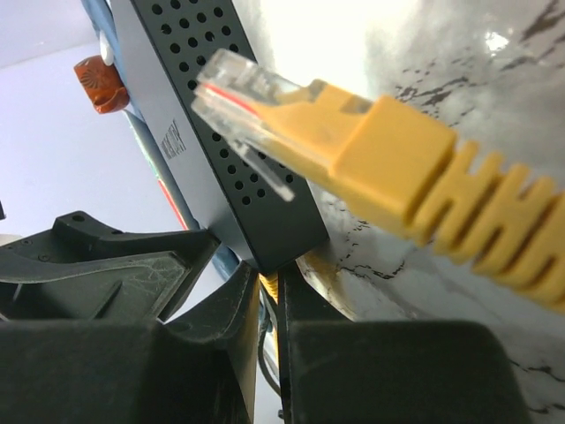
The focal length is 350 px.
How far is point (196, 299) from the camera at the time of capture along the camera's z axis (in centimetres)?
73.0

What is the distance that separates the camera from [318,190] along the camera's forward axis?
103 millimetres

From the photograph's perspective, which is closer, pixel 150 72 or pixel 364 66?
pixel 364 66

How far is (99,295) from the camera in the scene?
17.5 cm

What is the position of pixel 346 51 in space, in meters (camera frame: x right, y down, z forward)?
(0.011, -0.030, 0.064)

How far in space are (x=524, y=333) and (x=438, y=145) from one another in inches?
1.45

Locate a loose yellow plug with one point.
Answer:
[353, 150]

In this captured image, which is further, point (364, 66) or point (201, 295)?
point (201, 295)

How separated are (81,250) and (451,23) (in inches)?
9.41

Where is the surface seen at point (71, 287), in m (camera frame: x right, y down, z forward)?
(-0.110, 0.038, 0.177)

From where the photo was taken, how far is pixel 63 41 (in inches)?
24.11

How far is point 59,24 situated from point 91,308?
592mm

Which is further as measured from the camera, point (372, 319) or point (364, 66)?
point (372, 319)

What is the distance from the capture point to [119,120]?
2.215 feet

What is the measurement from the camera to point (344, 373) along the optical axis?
0.101ft

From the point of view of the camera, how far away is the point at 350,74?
0.07 m

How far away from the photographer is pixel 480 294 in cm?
6.3

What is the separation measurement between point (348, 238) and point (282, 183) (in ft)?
0.08
